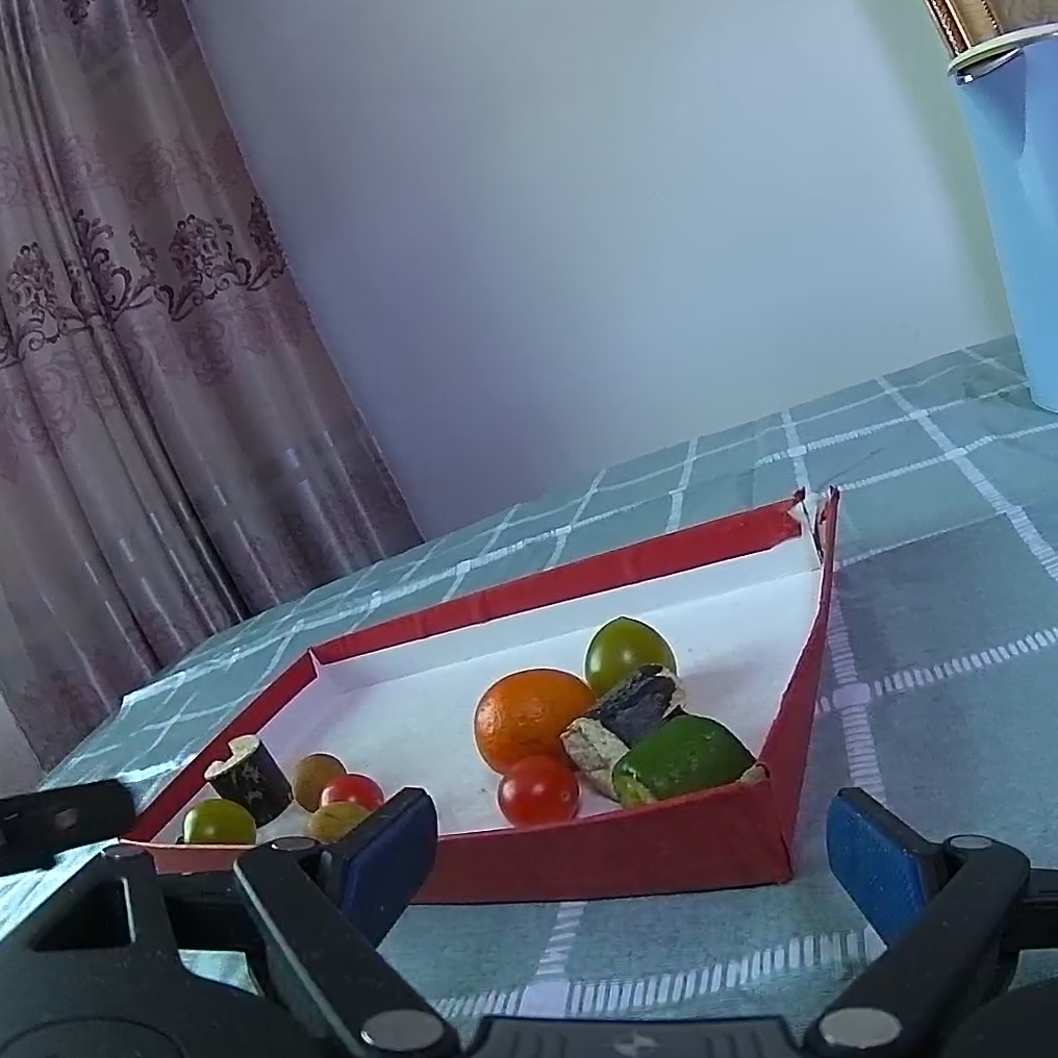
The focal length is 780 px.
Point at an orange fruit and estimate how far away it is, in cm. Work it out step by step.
Location: (523, 712)
Endpoints: (524, 671), (542, 754)
Apparent size = sqrt((542 - 524)^2 + (754 - 671)^2) = 85 px
Physical size ≈ 3.0 cm
Depth = focal length * physical size / apparent size = 780 * 3.0 / 85 = 27.5 cm
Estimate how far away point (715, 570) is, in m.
0.36
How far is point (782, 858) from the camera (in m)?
0.19
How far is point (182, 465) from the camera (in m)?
1.09
